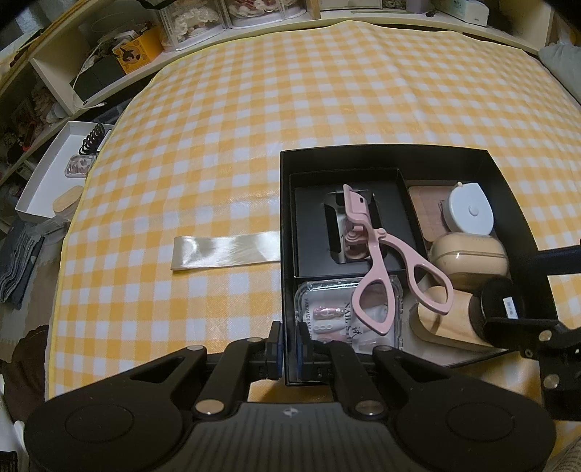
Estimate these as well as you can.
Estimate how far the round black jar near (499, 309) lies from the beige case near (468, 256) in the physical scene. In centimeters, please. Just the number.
4.7
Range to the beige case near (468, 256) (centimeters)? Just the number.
17.5
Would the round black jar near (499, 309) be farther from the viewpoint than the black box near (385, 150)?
no
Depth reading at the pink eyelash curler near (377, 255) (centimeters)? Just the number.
18.1
